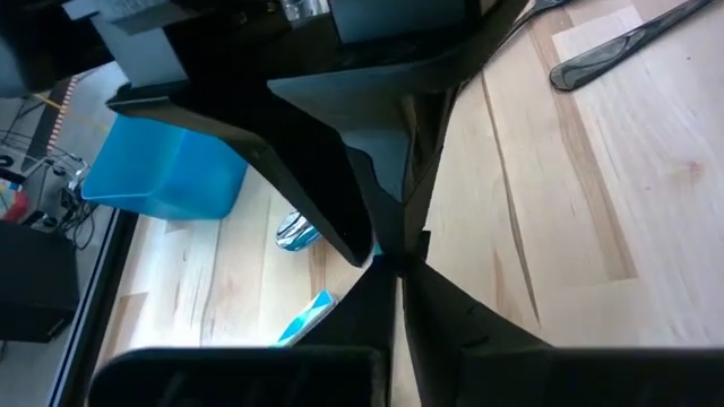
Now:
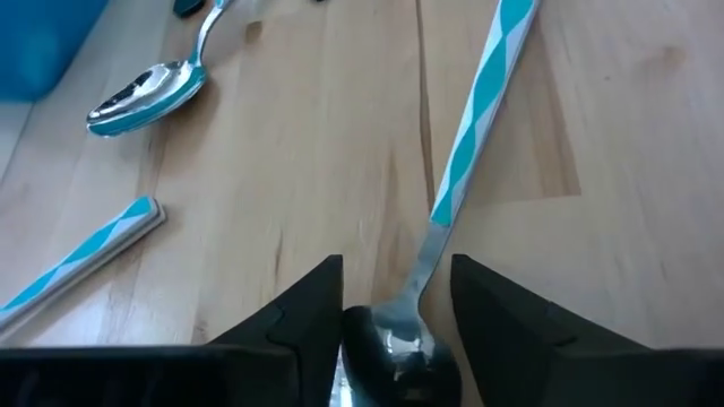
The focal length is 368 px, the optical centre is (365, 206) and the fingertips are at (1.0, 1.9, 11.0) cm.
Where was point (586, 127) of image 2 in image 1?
[636, 226]
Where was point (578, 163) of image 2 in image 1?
[633, 254]
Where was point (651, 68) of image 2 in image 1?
[680, 178]
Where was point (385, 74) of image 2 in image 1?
[480, 194]
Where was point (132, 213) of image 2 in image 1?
[319, 303]
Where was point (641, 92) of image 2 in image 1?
[676, 197]
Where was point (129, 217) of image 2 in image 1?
[318, 306]
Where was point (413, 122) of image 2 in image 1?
[507, 230]
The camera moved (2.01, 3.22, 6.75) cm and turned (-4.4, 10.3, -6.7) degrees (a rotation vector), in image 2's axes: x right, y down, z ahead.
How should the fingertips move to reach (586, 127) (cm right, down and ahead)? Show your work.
Match in image 1: (636, 226)
Lens distortion: small
With the camera's turn undone = (636, 226) rotated by (4.4, -10.3, 6.7) degrees = (542, 222)
Shift in y = 222 - 127 = 95 px
Pixels from centre = 222 - 206 = 16 px
Depth = (focal length * move down - pixels from centre * move ahead) / shift = (368 * 3.22 - 16 * 6.75) / 95 = (1184.96 - 108) / 95 = 1076.96 / 95 = 11.3 cm
Right of the camera = (x - centre x) * depth / focal length = (586 - 365) * 11.3 / 368 = 6.8 cm
Down from the camera = (y - centre y) * depth / focal length = (127 - 206) * 11.3 / 368 = -2.4 cm
Offset = (right, down, depth) - fingertips = (6.8, -2.4, 11.3) - (1.0, 1.9, 11.0) = (5.8, -4.3, 0.3) cm
Between the fingers? no
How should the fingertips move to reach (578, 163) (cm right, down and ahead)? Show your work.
Match in image 1: (633, 254)
Lens distortion: small
With the camera's turn undone = (633, 254) rotated by (4.4, -10.3, 6.7) degrees = (536, 246)
Shift in y = 246 - 163 = 83 px
Pixels from centre = 246 - 206 = 40 px
Depth = (focal length * move down - pixels from centre * move ahead) / shift = (368 * 3.22 - 40 * 6.75) / 83 = (1184.96 - 270) / 83 = 914.96 / 83 = 11.0 cm
Right of the camera = (x - centre x) * depth / focal length = (578 - 365) * 11.0 / 368 = 6.4 cm
Down from the camera = (y - centre y) * depth / focal length = (163 - 206) * 11.0 / 368 = -1.3 cm
Offset = (right, down, depth) - fingertips = (6.4, -1.3, 11.0) - (1.0, 1.9, 11.0) = (5.4, -3.2, 0.0) cm
Between the fingers? no
